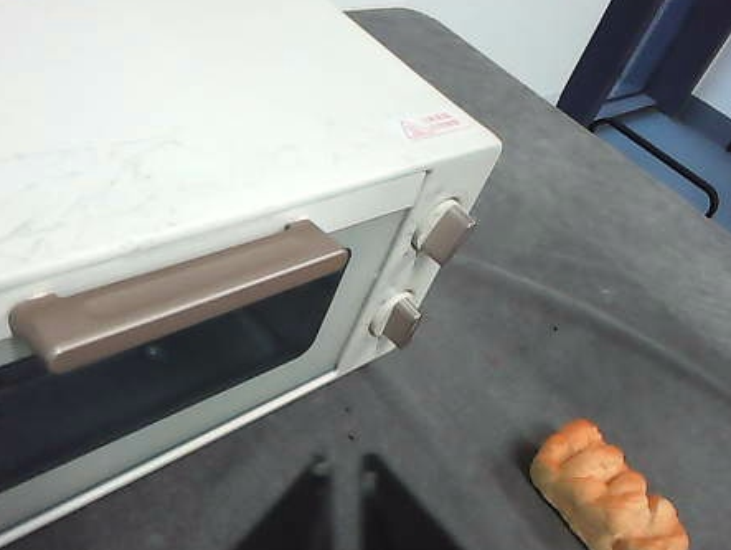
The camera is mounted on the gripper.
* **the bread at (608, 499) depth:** 18.8 inches
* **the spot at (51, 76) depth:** 12.8 inches
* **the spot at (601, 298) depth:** 28.8 inches
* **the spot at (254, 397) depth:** 17.3 inches
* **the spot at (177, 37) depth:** 15.3 inches
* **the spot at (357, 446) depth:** 19.6 inches
